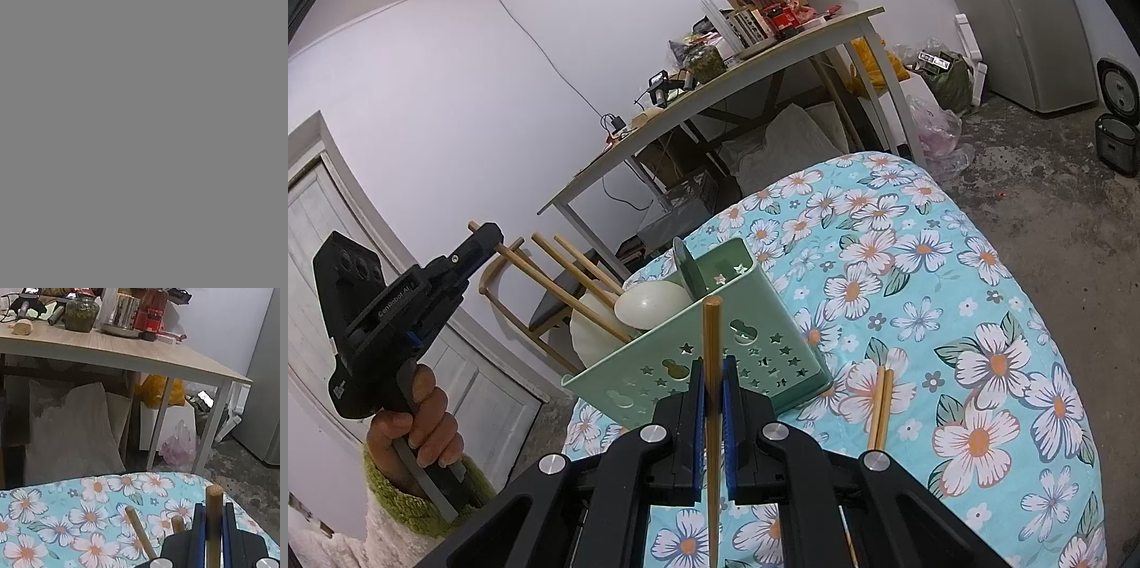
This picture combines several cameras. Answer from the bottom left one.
Can you tell how far the wooden chopstick near (214,564) is from the camera?
A) 19.4 cm
B) 11.9 cm
B
Tell me which of the wooden table near (75,344) and the surface at (14,458) is more distant from the lens.
A) the surface at (14,458)
B) the wooden table near (75,344)
A
Say the depth of the surface at (43,348).
A) 67.7 cm
B) 31.2 cm
C) 14.3 cm
A
Let me know the depth of the surface at (89,350).
A) 37.9 cm
B) 128.2 cm
C) 20.6 cm
D) 69.7 cm
D
Less than 300 cm between the lens and the surface at (223,480)?
A) Yes
B) No
A
